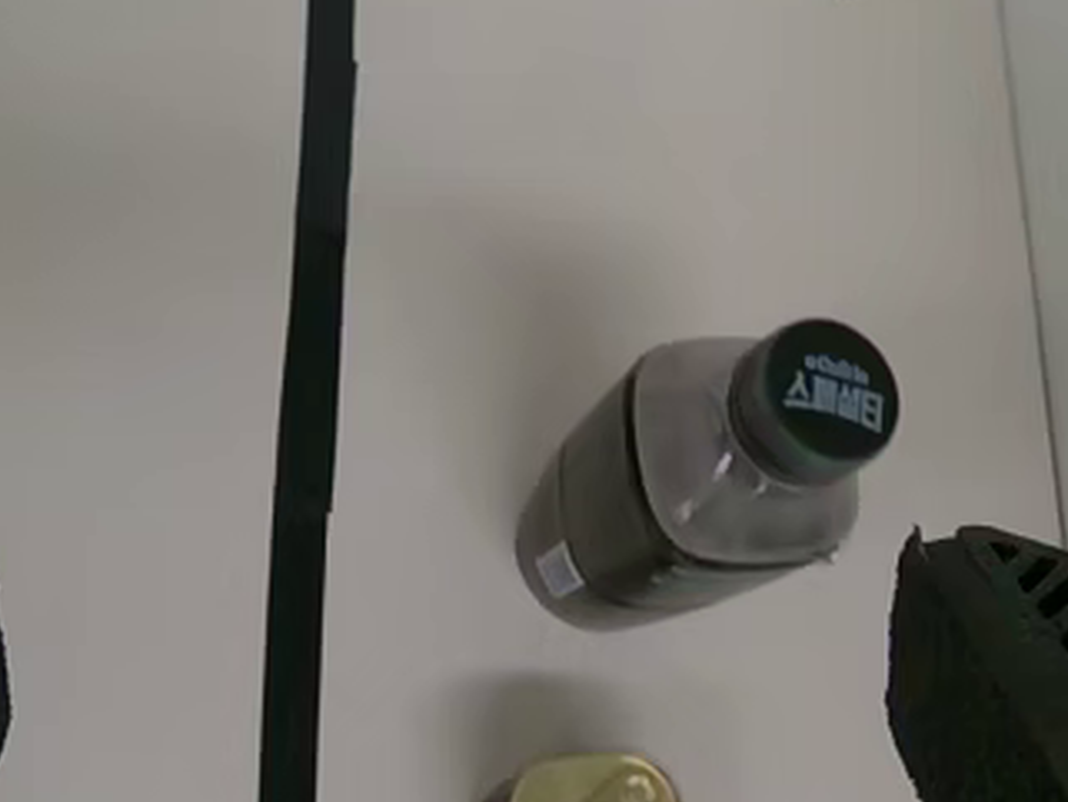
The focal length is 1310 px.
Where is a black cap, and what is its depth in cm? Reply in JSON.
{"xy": [816, 404], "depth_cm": 31.8}
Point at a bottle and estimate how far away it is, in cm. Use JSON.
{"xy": [707, 484], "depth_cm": 34.0}
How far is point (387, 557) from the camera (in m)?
0.444
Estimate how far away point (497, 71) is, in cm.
51.5
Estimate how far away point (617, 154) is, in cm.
52.1
